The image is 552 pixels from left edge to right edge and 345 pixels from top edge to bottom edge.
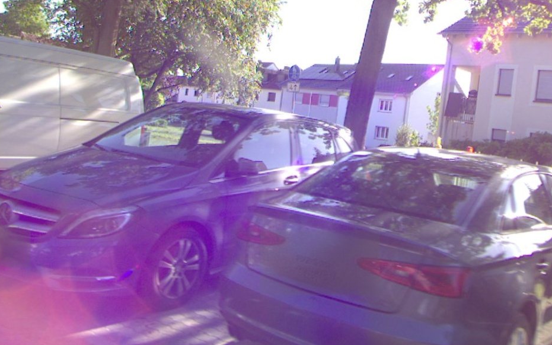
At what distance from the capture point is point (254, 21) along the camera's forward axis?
2798cm

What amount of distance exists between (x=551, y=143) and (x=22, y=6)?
1170 inches

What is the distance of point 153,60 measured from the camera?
3922cm

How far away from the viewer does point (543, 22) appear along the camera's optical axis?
1349cm

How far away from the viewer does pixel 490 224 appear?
313 cm

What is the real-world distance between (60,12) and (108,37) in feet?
48.9

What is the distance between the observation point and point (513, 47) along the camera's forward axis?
2675cm

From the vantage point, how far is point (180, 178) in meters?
4.58

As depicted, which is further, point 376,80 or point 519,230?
point 376,80

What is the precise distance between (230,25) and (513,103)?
564 inches

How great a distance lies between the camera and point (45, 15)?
36887 millimetres

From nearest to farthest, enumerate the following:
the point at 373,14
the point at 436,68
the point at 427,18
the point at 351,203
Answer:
the point at 351,203 → the point at 373,14 → the point at 427,18 → the point at 436,68

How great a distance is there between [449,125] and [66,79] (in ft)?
76.9

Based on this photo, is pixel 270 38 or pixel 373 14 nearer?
pixel 373 14

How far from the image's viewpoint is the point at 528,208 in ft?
11.8

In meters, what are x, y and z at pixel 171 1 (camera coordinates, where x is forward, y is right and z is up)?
(24.53, -4.28, 6.83)

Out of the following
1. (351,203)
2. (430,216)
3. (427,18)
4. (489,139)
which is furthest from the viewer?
(489,139)

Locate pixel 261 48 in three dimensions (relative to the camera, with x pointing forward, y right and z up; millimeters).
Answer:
(28636, -650, 5836)

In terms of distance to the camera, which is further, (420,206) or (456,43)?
(456,43)

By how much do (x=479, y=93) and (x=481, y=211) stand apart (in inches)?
1054

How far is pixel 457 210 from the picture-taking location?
10.2ft

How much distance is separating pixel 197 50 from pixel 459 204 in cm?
2777

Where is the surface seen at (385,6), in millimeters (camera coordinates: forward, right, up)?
(9448, 1829, 2659)
